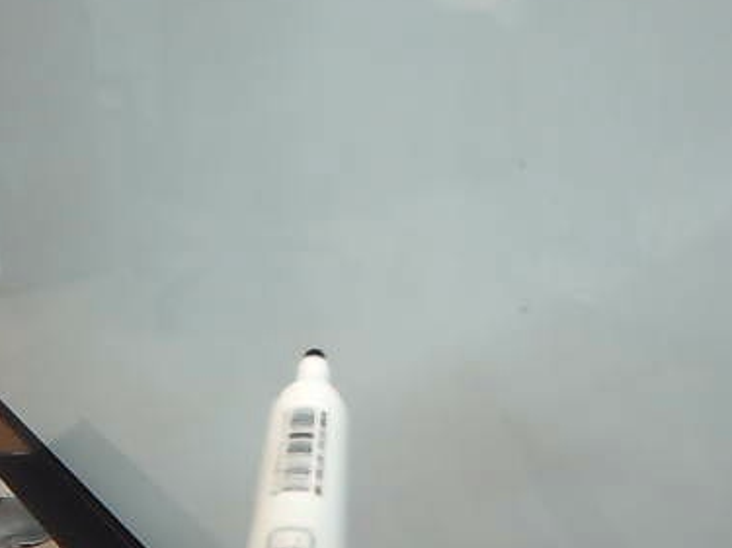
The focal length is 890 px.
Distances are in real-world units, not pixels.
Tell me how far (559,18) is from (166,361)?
284 millimetres

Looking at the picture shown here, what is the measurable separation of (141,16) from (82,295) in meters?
0.187

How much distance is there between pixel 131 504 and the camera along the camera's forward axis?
0.525 metres

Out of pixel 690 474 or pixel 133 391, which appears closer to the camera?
pixel 690 474

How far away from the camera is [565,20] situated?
0.236 m

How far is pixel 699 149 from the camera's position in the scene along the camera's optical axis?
0.695 feet

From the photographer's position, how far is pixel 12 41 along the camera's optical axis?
0.537 metres

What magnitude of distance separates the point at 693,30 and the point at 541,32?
4.4 centimetres

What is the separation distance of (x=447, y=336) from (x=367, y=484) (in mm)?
81

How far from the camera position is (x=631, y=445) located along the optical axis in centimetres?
23.8

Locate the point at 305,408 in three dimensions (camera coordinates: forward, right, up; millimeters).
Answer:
(147, -10, -23)

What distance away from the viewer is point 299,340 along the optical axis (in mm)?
354

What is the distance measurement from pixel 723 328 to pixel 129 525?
1.377 feet

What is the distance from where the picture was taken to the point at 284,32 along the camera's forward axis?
0.328 metres

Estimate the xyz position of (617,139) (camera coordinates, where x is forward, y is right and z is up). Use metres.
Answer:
(0.229, 0.064, 0.034)

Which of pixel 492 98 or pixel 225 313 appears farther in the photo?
pixel 225 313

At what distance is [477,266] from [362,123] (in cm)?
6.7

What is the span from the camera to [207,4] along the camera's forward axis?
36.5 cm

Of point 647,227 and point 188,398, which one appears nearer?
point 647,227

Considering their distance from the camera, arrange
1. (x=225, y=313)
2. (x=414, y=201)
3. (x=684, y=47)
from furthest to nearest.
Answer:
(x=225, y=313)
(x=414, y=201)
(x=684, y=47)

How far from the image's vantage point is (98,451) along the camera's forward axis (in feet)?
1.811

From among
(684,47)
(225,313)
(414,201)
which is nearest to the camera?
(684,47)

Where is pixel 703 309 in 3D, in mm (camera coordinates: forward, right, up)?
(216, 81, -9)
